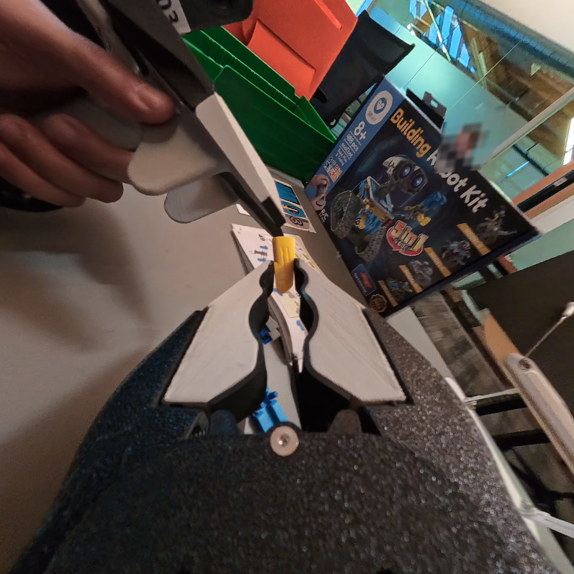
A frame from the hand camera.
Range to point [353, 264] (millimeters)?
437mm.
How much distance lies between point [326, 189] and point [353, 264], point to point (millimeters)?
162mm.
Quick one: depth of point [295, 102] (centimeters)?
58.7cm.
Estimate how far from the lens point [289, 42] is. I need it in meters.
0.499m.
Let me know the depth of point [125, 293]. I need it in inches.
7.2in.
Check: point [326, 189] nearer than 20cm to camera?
No.
